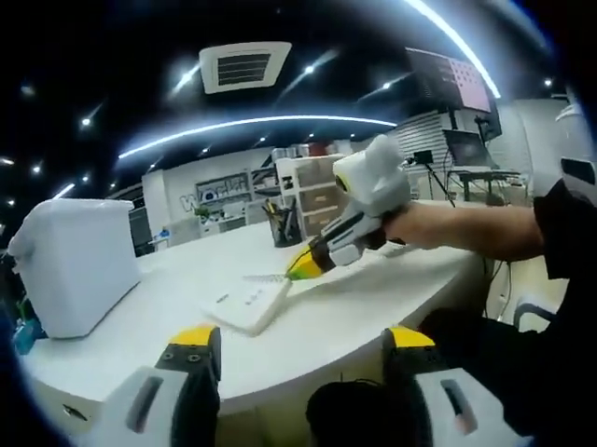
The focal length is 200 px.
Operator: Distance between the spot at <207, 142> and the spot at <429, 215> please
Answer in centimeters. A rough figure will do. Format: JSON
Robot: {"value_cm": 507}
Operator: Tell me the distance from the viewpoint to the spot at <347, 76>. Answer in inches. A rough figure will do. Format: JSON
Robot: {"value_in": 96}
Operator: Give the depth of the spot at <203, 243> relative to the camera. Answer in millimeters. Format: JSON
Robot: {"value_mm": 916}
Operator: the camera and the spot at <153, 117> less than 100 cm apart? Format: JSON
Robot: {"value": false}
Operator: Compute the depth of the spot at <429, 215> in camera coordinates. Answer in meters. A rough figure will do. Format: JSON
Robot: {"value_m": 0.19}
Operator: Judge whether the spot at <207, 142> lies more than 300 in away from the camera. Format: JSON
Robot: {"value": false}
